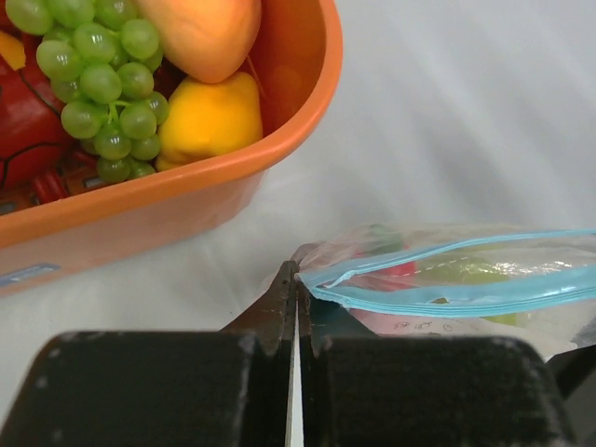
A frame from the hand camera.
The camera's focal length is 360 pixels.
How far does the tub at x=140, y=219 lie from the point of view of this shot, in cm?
19.3
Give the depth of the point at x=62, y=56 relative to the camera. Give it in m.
0.167
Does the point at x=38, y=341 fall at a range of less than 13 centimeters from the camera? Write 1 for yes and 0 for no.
0
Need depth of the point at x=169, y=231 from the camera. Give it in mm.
243
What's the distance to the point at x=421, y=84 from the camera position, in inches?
15.1
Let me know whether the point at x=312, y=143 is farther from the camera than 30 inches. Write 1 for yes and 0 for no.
0
